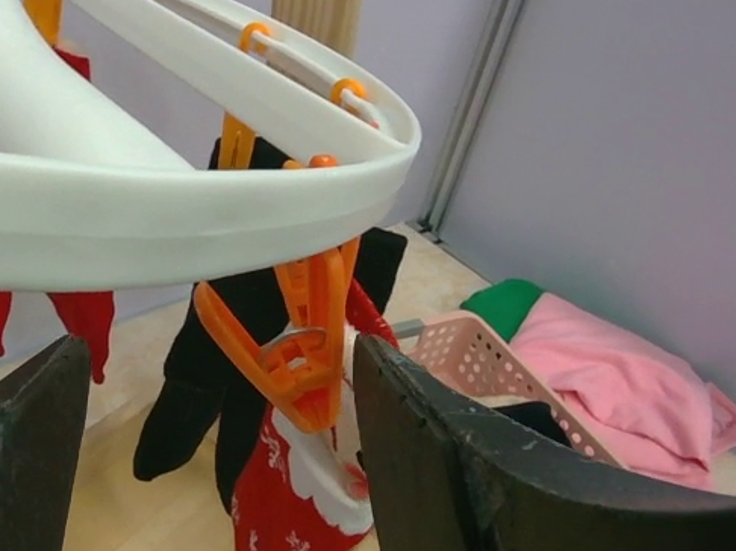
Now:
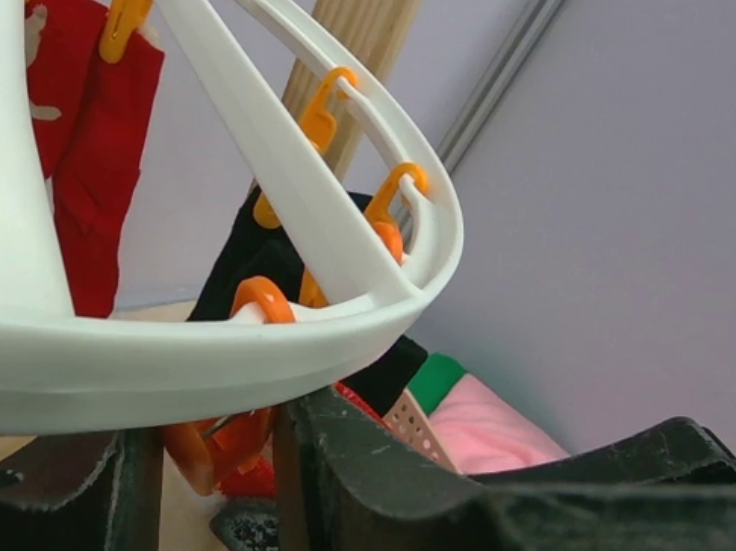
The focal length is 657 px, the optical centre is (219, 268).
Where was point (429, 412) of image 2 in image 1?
[508, 336]
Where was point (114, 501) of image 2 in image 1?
on the gripper
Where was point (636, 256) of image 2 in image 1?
[698, 133]
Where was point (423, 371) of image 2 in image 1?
[497, 297]
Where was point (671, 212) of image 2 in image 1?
[726, 78]
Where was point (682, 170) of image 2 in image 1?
[728, 31]
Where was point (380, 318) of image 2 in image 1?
moved
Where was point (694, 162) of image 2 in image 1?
out of view
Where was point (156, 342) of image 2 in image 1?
moved
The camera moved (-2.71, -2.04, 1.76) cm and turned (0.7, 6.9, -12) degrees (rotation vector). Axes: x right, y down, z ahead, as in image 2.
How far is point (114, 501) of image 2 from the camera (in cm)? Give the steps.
Match in image 1: it moves with the camera, so can't triangulate
Depth ≈ 6.7 cm
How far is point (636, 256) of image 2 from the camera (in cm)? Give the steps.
Match in image 1: (698, 133)
Lens distortion: too large to triangulate
Depth ≈ 73.2 cm
